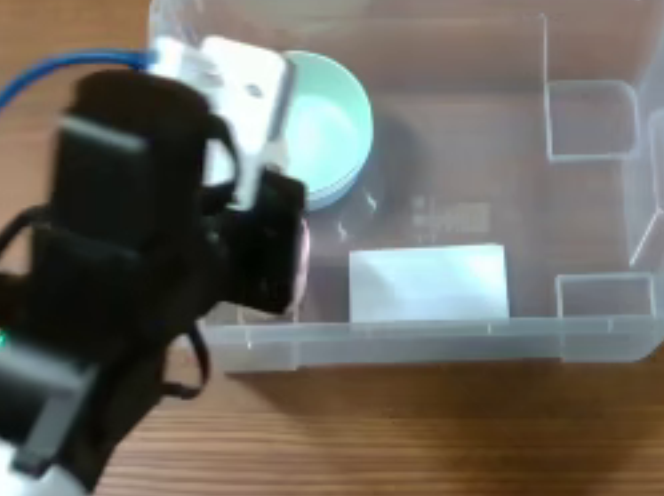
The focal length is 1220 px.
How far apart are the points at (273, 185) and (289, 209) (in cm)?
1.9
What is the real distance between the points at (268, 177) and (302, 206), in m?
0.027
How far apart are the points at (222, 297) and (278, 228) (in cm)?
5.3
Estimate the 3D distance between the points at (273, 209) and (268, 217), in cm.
0.5
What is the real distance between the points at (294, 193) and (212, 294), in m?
0.068
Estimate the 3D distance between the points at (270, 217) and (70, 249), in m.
0.132
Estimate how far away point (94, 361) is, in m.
0.458
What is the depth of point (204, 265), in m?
0.566
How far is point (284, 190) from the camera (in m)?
0.607
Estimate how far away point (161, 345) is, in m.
0.499
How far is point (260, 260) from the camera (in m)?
0.616
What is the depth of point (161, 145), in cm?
48.6
